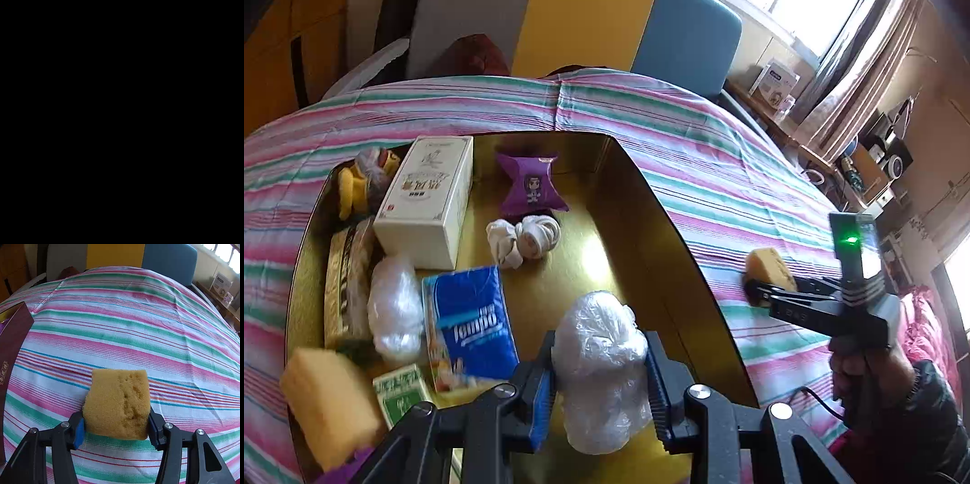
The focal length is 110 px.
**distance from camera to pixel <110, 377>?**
104 mm

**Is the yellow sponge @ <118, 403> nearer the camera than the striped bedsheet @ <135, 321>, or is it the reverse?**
the yellow sponge

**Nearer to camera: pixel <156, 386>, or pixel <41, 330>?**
pixel <156, 386>

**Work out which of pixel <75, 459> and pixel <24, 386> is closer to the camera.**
pixel <75, 459>

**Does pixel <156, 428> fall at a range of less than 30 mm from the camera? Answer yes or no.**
no

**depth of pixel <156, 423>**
78 mm

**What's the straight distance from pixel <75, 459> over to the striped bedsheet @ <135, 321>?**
222 mm

